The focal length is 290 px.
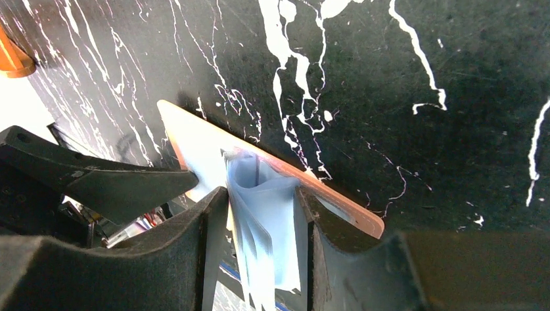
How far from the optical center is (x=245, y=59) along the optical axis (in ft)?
0.433

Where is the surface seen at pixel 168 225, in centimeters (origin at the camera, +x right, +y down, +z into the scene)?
(-3.4, 2.3, 9.1)

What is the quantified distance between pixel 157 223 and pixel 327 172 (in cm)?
34.1

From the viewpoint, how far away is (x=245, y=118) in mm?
155

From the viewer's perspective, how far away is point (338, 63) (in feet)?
0.339

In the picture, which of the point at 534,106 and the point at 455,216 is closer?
the point at 534,106

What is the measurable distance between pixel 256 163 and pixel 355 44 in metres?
0.084

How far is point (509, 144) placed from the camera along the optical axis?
82 mm

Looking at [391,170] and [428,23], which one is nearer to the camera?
[428,23]

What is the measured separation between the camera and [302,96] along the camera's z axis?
0.122 metres

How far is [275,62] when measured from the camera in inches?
4.79

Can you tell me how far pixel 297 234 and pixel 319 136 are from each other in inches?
1.75

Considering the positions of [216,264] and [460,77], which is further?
[216,264]

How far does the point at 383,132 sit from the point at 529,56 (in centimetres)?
4.5

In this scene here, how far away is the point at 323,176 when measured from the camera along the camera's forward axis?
0.454 feet

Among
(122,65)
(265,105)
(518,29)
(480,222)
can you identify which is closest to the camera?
(518,29)

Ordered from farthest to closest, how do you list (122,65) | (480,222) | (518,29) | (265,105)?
(122,65) → (265,105) → (480,222) → (518,29)

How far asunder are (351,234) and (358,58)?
2.30 inches

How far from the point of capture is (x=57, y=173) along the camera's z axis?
0.595ft

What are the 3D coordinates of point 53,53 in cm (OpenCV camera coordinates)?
(-25.0, -11.5, 31.7)

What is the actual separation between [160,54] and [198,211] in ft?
0.388

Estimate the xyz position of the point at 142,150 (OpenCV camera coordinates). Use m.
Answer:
(-0.136, -0.005, 0.292)

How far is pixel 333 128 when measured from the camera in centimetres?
12.0
